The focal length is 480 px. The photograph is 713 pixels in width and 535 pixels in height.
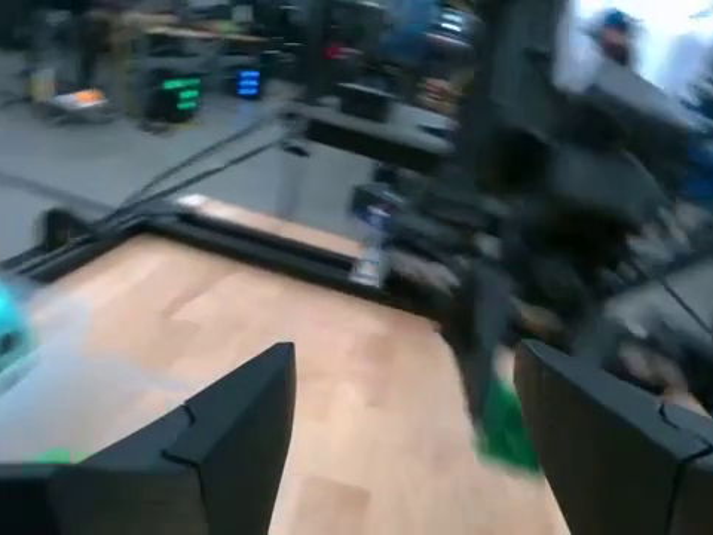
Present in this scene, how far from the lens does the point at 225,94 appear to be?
16.869 ft

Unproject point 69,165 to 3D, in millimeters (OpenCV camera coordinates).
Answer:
(-1812, -642, 3028)

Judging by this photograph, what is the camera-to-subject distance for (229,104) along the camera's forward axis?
5053 mm

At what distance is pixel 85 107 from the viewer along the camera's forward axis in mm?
3832

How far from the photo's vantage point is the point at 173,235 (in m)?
0.612

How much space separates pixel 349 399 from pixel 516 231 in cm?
22.2

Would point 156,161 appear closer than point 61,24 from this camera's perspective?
Yes

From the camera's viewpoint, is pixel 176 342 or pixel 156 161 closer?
pixel 176 342

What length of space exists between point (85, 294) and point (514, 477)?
16.92 inches

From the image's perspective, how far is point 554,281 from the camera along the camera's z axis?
0.269 m

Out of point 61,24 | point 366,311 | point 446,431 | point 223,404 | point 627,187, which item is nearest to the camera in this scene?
point 223,404

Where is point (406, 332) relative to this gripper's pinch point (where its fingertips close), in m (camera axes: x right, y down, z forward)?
(0.047, 0.055, 0.447)

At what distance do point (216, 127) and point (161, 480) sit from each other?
4868mm

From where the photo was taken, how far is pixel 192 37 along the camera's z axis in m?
4.451

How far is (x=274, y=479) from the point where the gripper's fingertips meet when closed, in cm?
3.9

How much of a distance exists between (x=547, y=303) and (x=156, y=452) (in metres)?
0.249

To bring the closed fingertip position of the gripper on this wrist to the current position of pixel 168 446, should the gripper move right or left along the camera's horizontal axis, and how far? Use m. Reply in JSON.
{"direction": "left", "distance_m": 0.035}

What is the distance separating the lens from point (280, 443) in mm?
91

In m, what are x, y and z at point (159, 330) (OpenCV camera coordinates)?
(-0.184, 0.059, 0.449)

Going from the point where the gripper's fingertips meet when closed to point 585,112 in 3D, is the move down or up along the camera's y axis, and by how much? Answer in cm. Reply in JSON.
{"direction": "up", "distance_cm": 11.1}

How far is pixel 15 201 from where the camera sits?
243.8cm

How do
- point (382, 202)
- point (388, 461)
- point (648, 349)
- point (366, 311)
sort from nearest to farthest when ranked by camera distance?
point (648, 349) < point (388, 461) < point (366, 311) < point (382, 202)

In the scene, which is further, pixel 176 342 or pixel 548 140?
pixel 176 342

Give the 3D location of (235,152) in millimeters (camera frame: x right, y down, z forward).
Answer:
(-1024, -974, 4086)

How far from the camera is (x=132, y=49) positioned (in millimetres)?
4064

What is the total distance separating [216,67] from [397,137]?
455.6cm

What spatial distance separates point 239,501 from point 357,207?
3508mm
